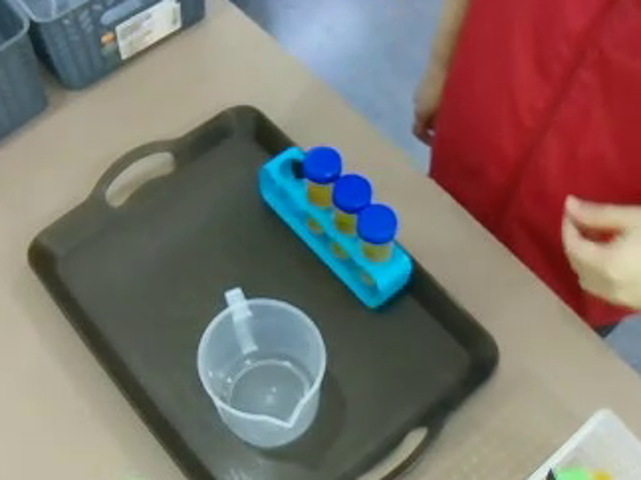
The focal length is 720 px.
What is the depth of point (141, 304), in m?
0.669
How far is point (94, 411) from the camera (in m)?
0.626
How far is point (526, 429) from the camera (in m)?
0.633
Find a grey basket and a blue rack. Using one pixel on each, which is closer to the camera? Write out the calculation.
Grey basket: at (86, 40), depth ≈ 72.8 cm
Blue rack: at (376, 282), depth ≈ 63.4 cm
Comparison: 63.4 < 72.8
Closer: blue rack
